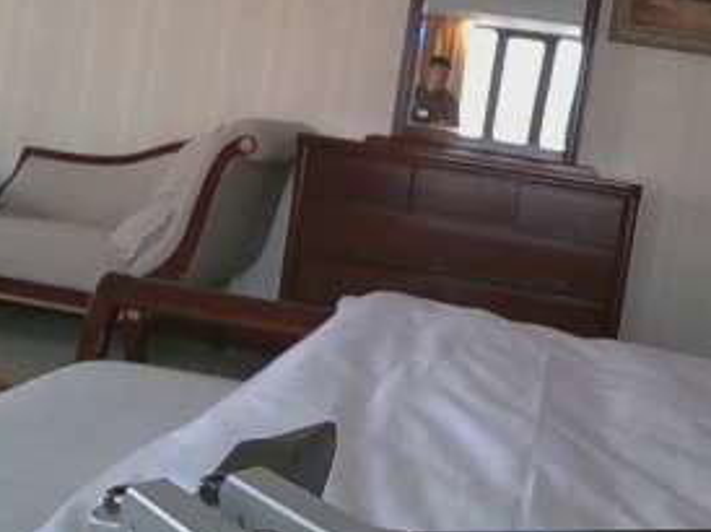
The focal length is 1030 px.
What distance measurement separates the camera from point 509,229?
10.823 feet

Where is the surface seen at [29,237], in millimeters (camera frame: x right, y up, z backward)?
(-1029, 98, -3487)

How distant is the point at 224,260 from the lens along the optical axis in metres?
3.474

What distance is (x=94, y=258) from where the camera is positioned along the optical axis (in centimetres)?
342.2

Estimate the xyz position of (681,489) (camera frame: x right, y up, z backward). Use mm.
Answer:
(345, -237, -1057)

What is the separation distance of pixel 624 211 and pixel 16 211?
223.3 cm

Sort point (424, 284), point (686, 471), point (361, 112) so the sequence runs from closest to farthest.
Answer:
point (686, 471) → point (424, 284) → point (361, 112)

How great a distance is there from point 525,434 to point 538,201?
7.196 feet

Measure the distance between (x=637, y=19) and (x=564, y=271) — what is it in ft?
3.319

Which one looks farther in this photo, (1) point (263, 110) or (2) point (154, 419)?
(1) point (263, 110)

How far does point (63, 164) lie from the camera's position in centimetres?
395.4

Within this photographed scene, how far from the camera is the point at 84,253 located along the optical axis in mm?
3439

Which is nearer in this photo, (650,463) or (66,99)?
(650,463)

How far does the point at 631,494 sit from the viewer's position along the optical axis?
103.2 cm

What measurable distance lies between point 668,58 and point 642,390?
2.412m

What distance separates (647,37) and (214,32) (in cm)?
160.3

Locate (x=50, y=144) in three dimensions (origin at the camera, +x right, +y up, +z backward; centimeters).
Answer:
(-112.9, 46.6, -405.2)

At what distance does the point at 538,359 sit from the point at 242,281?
229.4 cm

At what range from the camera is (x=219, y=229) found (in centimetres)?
333.6

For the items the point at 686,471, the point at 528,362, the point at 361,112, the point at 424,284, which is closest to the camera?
the point at 686,471

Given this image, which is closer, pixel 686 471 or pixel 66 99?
pixel 686 471

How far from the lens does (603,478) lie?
106.4cm

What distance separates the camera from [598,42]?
141.73 inches
